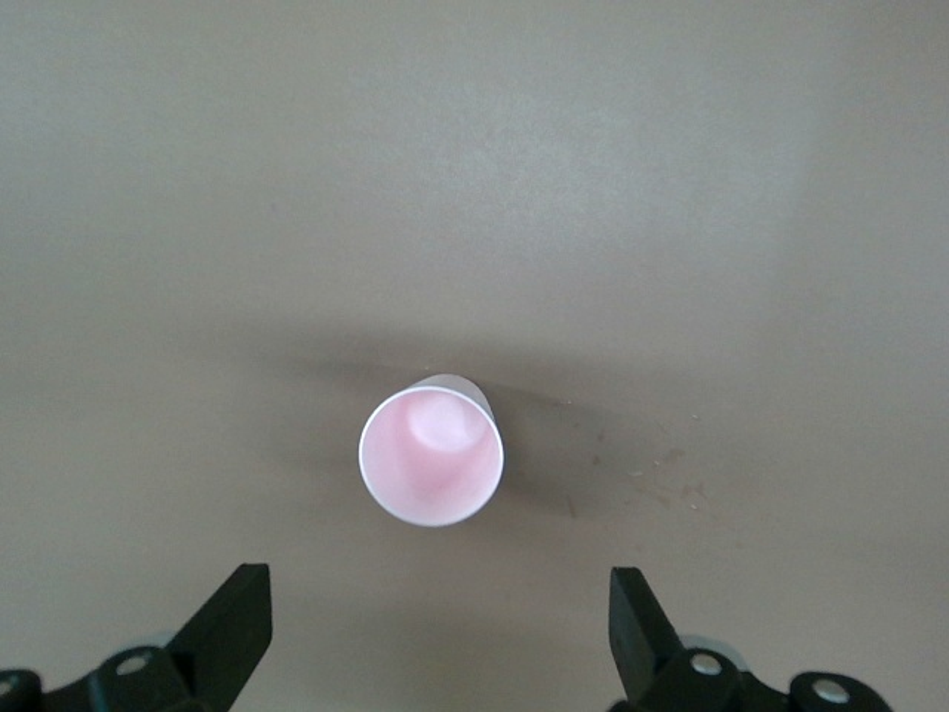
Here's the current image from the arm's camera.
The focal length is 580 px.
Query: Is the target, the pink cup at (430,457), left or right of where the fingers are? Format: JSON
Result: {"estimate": "left"}
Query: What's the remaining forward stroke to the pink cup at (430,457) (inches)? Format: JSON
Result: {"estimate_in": 8.4}
